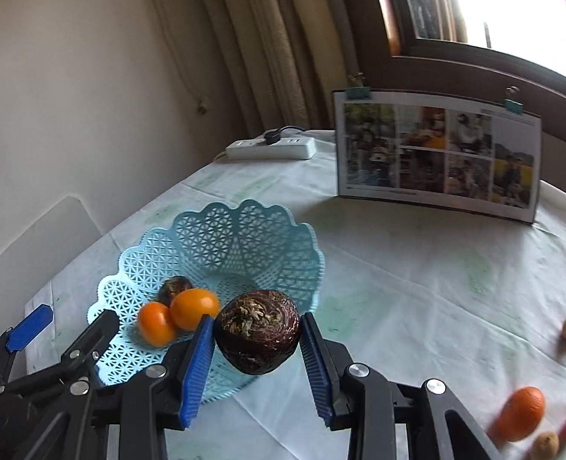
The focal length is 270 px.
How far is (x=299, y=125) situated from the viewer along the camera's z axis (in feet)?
2.421

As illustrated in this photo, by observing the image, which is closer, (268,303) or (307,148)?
(268,303)

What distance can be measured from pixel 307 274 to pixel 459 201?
234 millimetres

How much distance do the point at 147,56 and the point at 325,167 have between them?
0.639 metres

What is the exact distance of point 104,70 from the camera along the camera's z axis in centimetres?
51.2

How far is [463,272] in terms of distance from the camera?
214mm

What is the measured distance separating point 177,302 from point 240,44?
79.3cm

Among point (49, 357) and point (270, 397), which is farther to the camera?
point (49, 357)

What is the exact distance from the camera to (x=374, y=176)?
1.058 feet

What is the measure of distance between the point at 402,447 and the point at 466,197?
286mm

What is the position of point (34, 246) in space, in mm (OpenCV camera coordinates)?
(-686, 25, 490)

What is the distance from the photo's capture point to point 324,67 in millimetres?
634

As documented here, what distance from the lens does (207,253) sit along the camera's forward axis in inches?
11.19

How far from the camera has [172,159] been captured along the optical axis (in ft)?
2.501

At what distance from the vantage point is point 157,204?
0.456 meters

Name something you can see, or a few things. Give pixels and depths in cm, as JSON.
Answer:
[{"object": "clipped photo board", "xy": [438, 154], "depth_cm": 27.6}, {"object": "light-blue lattice basket", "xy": [217, 236], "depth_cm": 28.6}, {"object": "dark round fruit", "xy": [174, 286], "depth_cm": 23.3}, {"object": "white power strip", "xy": [273, 148], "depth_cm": 49.0}]

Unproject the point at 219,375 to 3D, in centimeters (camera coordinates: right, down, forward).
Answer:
(-4.6, 10.7, 17.0)

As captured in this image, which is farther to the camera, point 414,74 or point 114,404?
point 414,74
